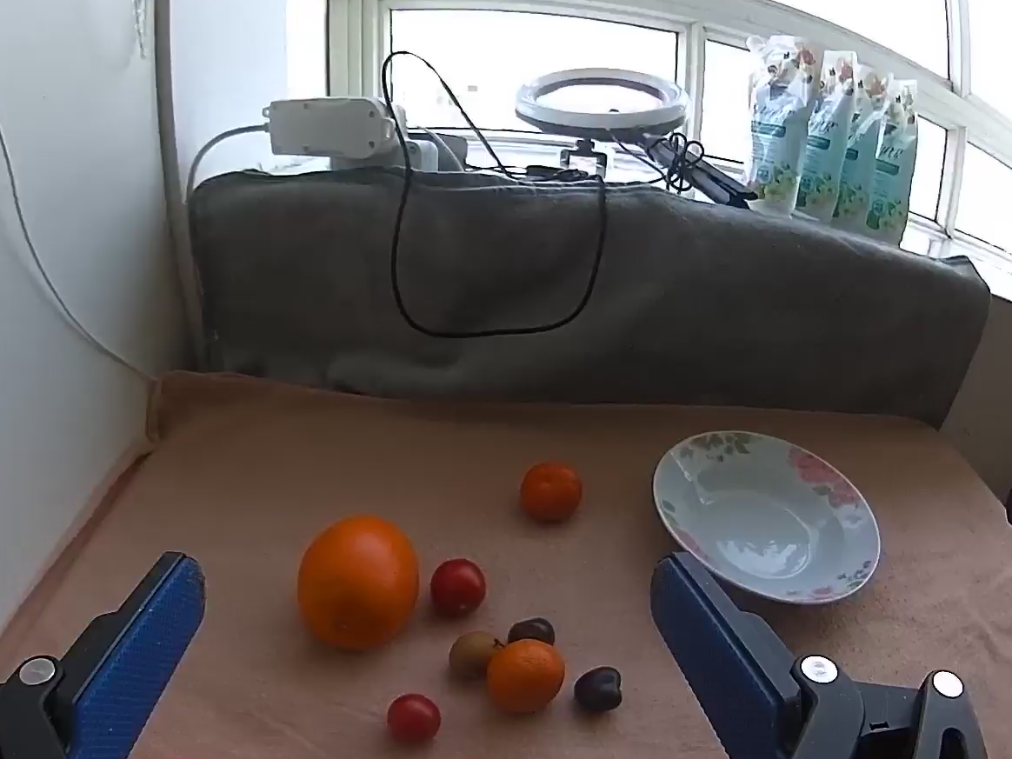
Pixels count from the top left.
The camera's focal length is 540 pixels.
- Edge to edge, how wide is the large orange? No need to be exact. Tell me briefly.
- About 6 centimeters, judging by the image.
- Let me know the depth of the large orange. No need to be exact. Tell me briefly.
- About 24 centimeters from the camera.
